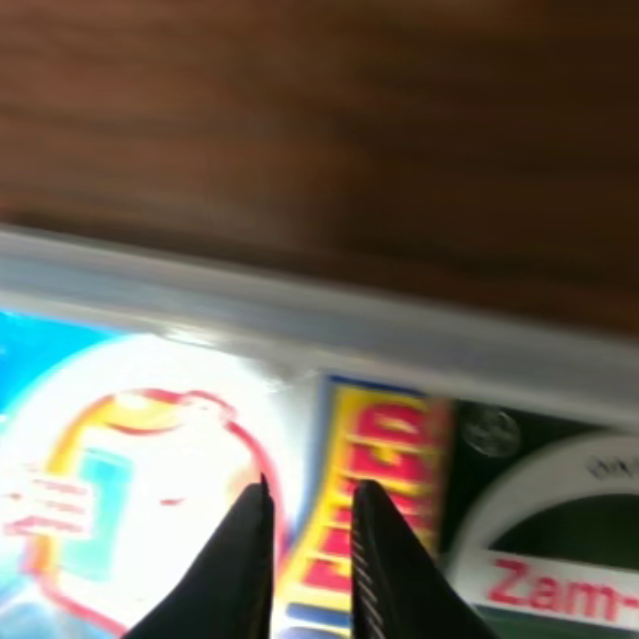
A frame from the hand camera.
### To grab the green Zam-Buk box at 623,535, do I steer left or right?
My answer: right.

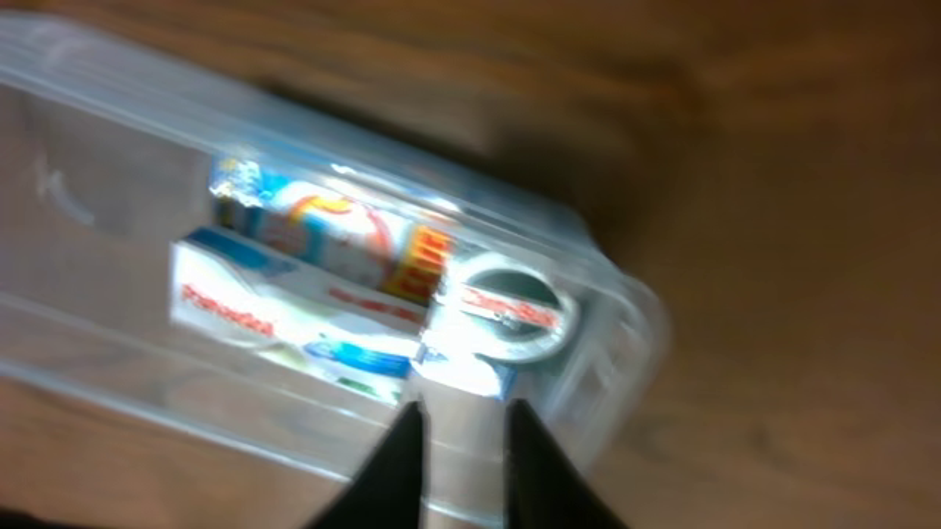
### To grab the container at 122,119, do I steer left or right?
My answer: left.

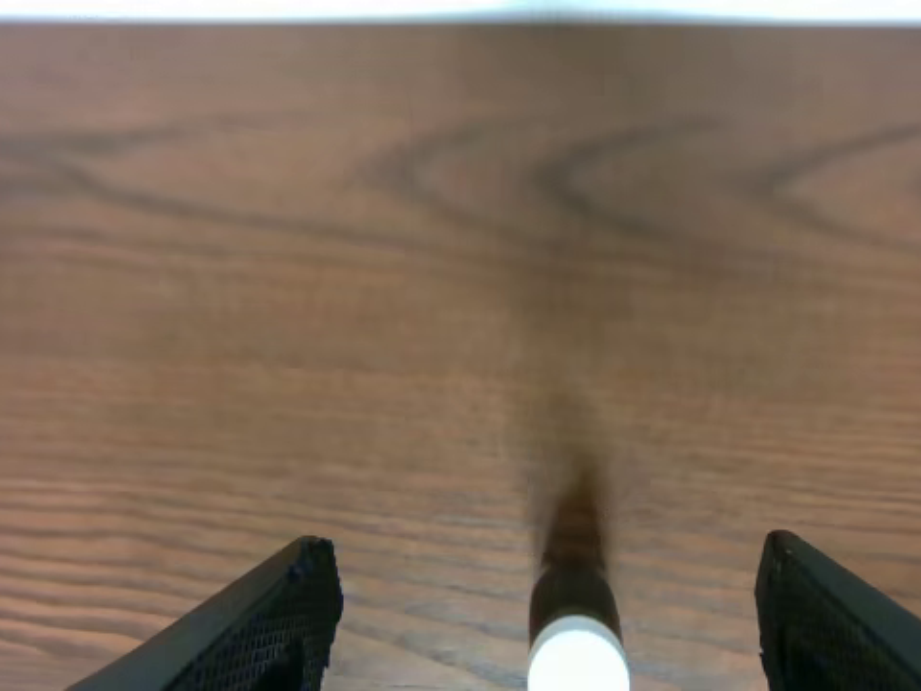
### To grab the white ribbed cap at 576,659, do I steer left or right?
My answer: right.

